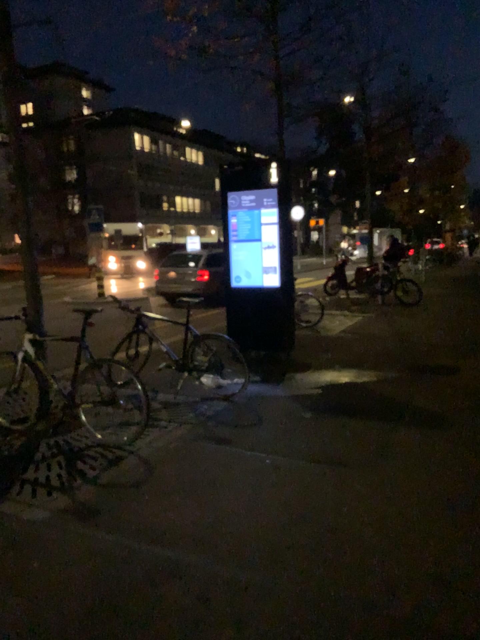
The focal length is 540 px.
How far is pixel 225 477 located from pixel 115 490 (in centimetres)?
69

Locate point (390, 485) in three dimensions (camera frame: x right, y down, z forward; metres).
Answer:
(0.93, 1.06, 3.30)

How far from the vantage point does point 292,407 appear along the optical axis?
4848 millimetres

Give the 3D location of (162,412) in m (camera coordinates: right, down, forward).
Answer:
(-0.68, 0.89, 4.80)

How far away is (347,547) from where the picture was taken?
2637mm

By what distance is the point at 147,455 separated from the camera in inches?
151

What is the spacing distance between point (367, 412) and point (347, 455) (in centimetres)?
99

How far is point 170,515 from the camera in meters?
2.97

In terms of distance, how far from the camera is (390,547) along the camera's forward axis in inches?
104

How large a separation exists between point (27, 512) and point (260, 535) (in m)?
1.32

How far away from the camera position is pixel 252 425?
441 centimetres

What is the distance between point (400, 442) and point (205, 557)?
198 centimetres

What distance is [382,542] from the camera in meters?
2.68

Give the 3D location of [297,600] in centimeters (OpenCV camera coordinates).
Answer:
(25, 121, 226)

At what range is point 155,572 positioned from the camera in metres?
2.45

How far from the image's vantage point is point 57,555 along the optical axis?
2.59 m
